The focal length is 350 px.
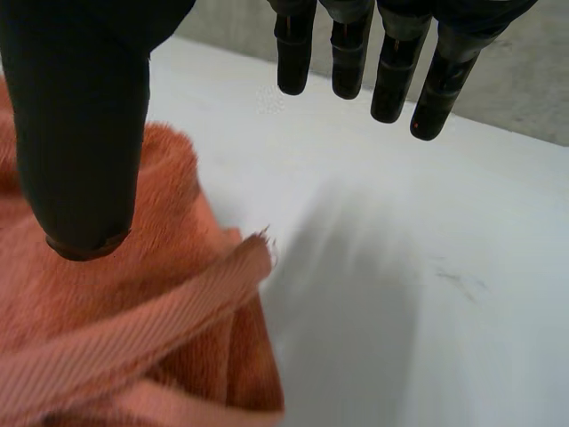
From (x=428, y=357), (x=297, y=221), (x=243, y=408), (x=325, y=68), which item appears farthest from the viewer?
(x=325, y=68)

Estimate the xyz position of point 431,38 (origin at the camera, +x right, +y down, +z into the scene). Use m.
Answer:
(0.221, -0.252, 0.510)

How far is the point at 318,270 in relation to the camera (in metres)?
0.241

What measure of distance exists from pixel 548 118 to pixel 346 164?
14.24 inches

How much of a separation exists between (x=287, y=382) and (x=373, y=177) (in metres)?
0.229

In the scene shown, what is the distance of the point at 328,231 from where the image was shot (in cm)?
27.4

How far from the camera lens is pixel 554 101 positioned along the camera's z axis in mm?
491

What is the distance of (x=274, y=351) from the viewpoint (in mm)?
190

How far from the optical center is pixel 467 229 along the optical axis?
30.5cm

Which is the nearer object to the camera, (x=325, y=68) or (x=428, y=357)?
(x=428, y=357)

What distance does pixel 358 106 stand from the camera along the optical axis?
1.668 feet

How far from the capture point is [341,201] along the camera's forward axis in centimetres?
30.9

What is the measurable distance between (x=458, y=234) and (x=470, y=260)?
30 mm

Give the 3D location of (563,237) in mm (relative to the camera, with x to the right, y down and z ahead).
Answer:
(258, 25, 318)

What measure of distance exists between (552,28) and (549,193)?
0.235 m

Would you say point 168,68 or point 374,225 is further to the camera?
point 168,68

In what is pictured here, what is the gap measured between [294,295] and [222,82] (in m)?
0.380

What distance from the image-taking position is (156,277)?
0.202 metres

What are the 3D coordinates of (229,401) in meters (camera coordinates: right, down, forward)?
(-0.025, 0.091, 0.166)

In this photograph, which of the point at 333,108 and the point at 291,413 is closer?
the point at 291,413

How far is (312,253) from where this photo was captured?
0.831ft

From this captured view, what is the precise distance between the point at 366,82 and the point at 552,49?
0.248 meters

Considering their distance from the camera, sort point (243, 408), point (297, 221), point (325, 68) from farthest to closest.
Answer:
point (325, 68)
point (297, 221)
point (243, 408)
